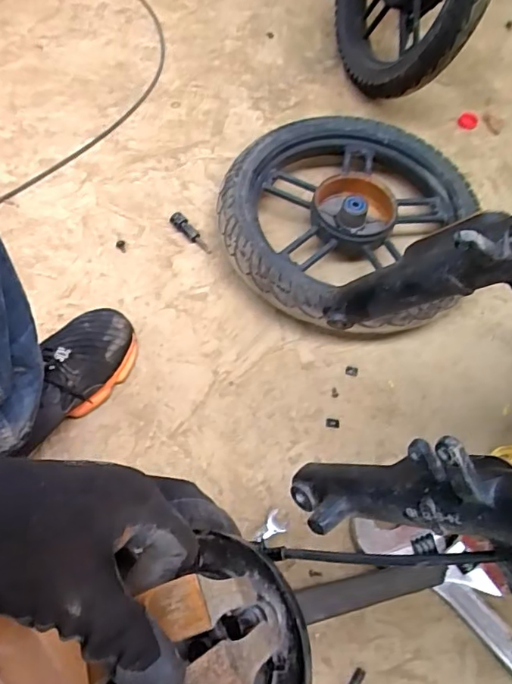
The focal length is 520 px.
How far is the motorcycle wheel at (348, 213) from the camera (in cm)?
76.3
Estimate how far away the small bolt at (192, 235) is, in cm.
78.2
